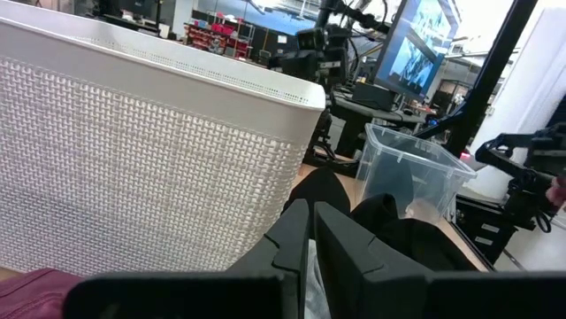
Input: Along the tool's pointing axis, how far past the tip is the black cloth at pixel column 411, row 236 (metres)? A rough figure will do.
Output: Roughly 0.27 metres.
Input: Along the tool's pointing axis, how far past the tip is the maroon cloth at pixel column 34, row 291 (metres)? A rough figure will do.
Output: Roughly 0.07 metres.
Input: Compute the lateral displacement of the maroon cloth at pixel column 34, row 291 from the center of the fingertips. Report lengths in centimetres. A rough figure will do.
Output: My estimate is 21 centimetres left.
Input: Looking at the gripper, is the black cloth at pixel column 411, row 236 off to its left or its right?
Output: Right.
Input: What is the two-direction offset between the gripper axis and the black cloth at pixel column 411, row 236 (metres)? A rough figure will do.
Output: Move 0.18 metres right and 0.20 metres down.
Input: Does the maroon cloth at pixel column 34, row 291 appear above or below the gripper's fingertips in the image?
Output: The maroon cloth at pixel column 34, row 291 appears below the gripper's fingertips in the image.
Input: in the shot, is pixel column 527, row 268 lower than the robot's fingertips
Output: Yes.
